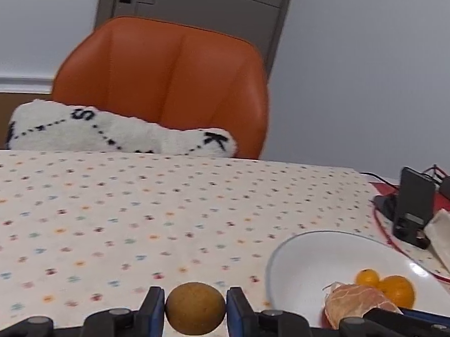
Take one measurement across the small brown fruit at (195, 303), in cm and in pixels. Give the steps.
Real span ≈ 2.2 cm
Endpoints: (195, 282), (195, 335)
Apparent span = 335 - 282 = 53 px
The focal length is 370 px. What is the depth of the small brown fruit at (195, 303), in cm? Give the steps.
Distance from the camera = focal length × real span / apparent span = 370 × 2.2 / 53 = 15.4 cm
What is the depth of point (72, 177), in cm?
41.8
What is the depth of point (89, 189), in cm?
40.4
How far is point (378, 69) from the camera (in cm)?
114.1
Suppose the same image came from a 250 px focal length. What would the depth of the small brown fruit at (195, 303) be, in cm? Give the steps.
Distance from the camera = focal length × real span / apparent span = 250 × 2.2 / 53 = 10.4 cm
